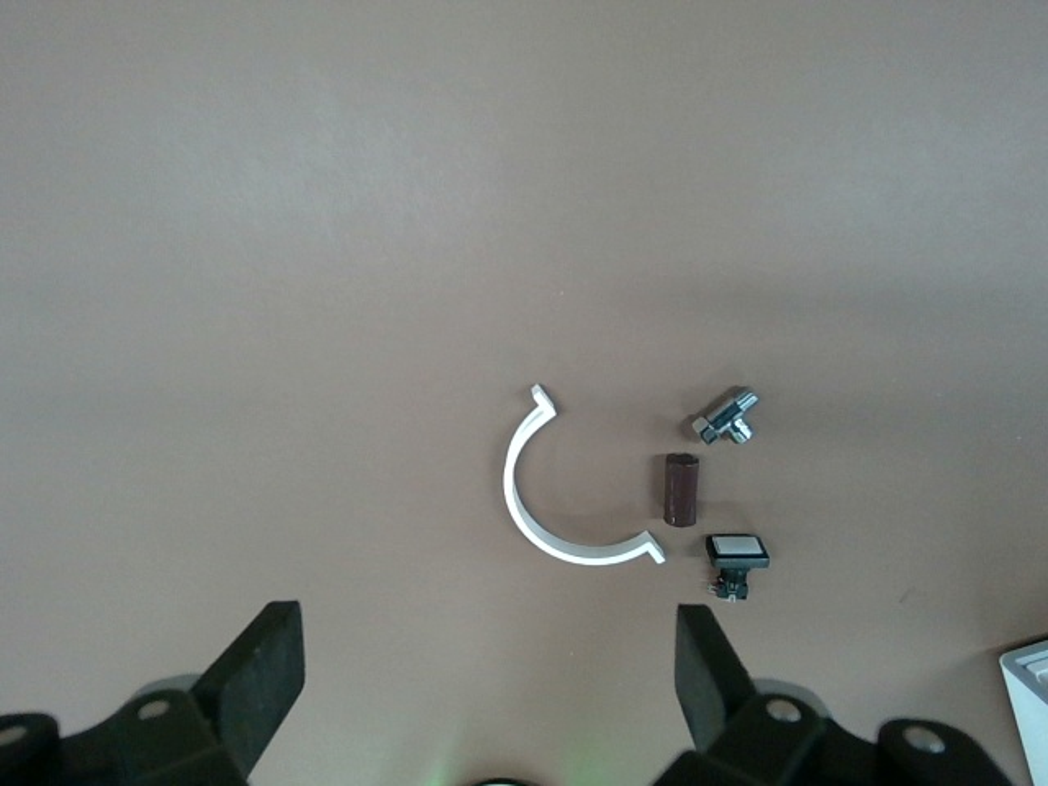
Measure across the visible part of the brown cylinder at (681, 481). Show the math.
Physical size ≈ 6.5 cm
Edge pixels: (680, 526), (682, 454)
Size in the image = √((682 - 680)² + (526 - 454)²) = 72 px
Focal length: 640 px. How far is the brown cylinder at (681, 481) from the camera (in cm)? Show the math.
Depth = focal length · physical size / size in the image = 640 · 6.5 / 72 = 57.8 cm
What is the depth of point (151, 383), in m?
0.578
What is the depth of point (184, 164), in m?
0.526
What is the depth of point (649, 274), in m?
0.535
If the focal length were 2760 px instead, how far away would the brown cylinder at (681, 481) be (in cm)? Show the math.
Depth = focal length · physical size / size in the image = 2760 · 6.5 / 72 = 249.2 cm
